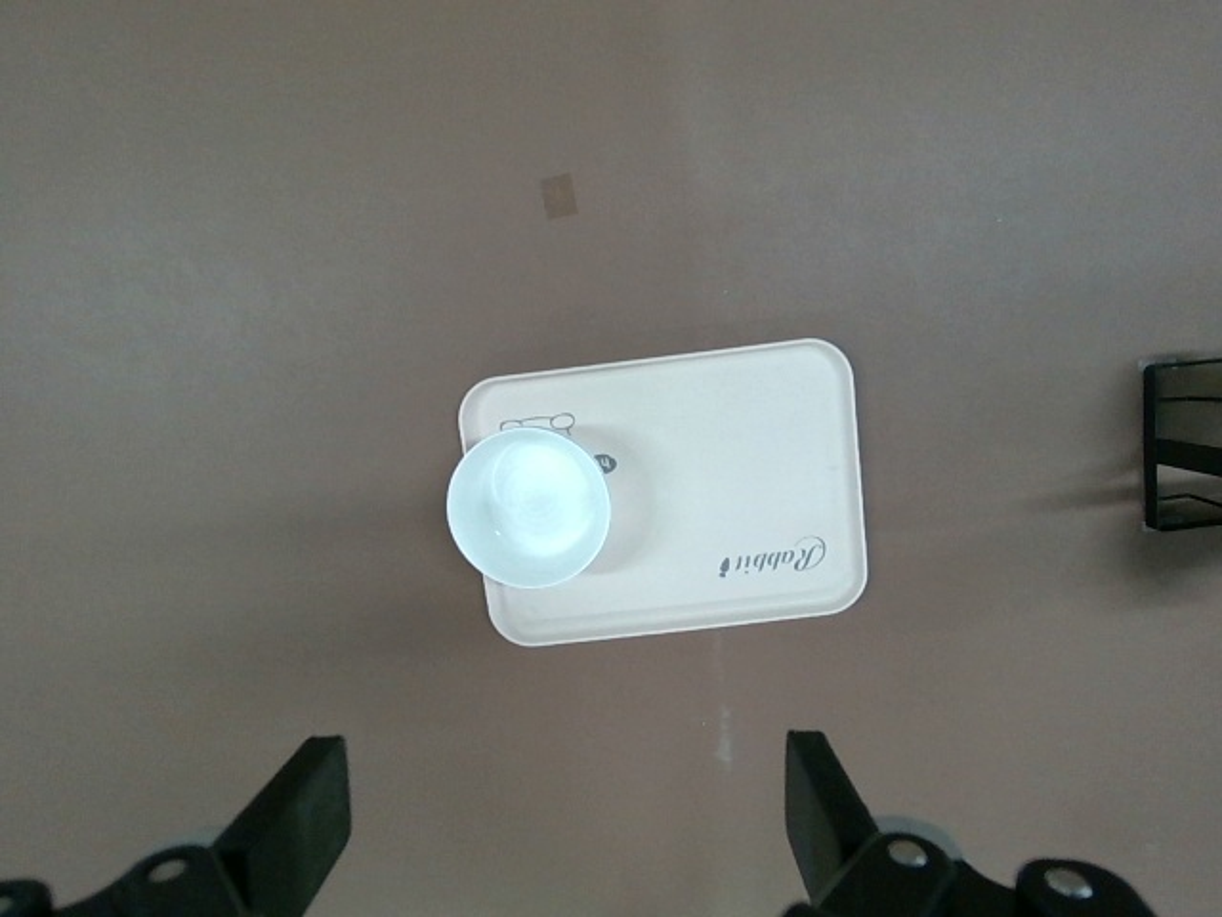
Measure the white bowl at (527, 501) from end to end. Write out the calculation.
True size ≈ 11.9 cm
Opposite edges: (447, 508), (610, 508)
Apparent size = 610 - 447 = 163 px
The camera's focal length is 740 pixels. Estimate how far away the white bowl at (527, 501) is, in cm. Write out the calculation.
Depth = focal length × true size / apparent size = 740 × 11.9 / 163 = 54.0 cm
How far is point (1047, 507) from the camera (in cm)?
58.2
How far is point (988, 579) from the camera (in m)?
0.592
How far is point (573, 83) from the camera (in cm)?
54.1
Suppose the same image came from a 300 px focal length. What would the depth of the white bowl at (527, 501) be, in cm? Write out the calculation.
Depth = focal length × true size / apparent size = 300 × 11.9 / 163 = 21.9 cm
